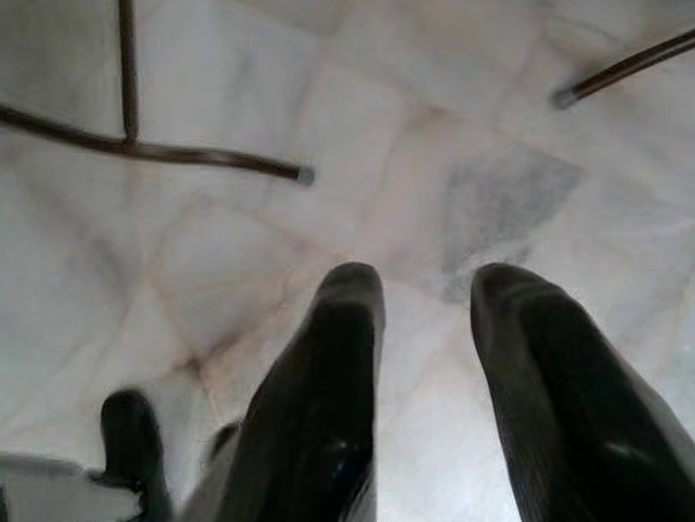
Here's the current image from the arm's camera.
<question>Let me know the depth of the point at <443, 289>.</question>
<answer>Approximately 665 mm.</answer>
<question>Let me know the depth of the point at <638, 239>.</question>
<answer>Approximately 659 mm.</answer>
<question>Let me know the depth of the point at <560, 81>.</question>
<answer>Approximately 723 mm.</answer>
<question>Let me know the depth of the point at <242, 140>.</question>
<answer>Approximately 730 mm.</answer>
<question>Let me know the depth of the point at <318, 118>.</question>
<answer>Approximately 730 mm.</answer>
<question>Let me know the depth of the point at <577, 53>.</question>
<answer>Approximately 744 mm.</answer>
